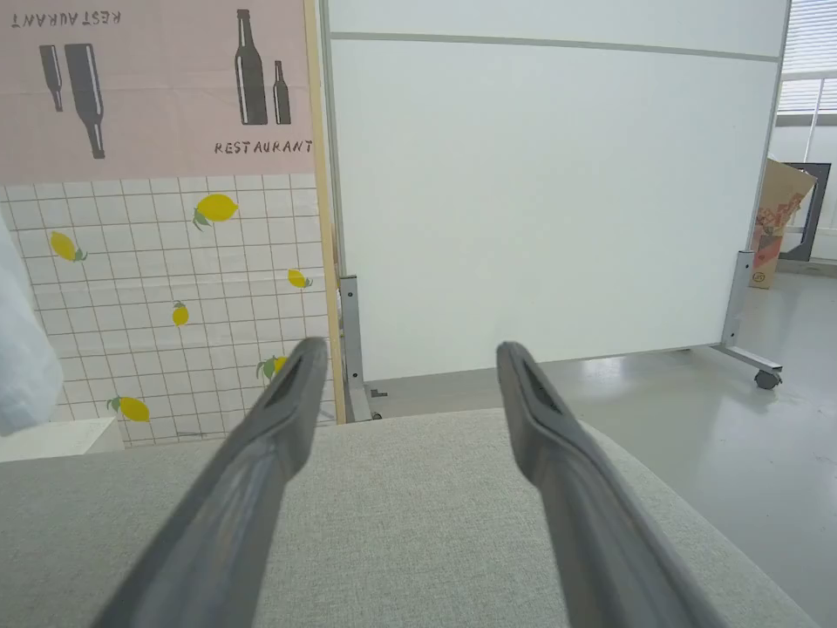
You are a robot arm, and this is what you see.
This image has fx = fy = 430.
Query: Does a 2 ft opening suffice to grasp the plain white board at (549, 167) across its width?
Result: no
